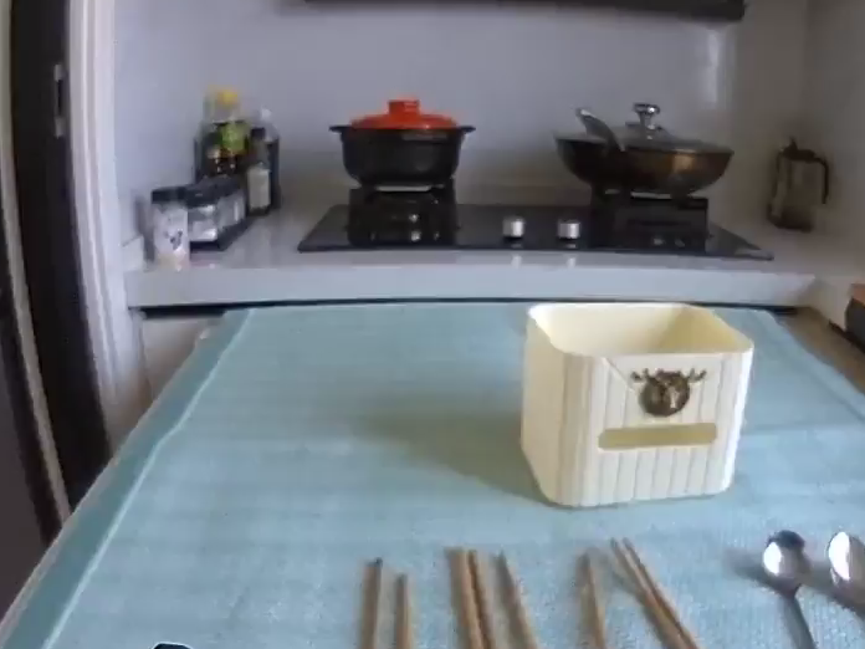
Operator: Which side of the image, right or left, is farther from the cream utensil holder located at (635, 394)?
Robot: left
Operator: If a marble started at the cream utensil holder located at (635, 394) and rolled straight toward the left edge of the photo, would it cross the photo's centre line?
Robot: yes
